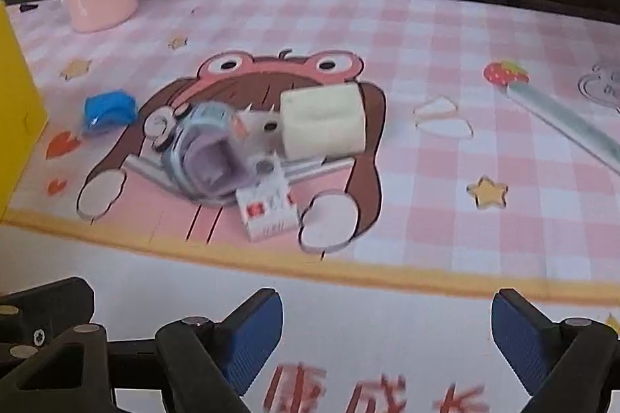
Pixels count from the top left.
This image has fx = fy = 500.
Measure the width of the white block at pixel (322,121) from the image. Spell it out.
five centimetres
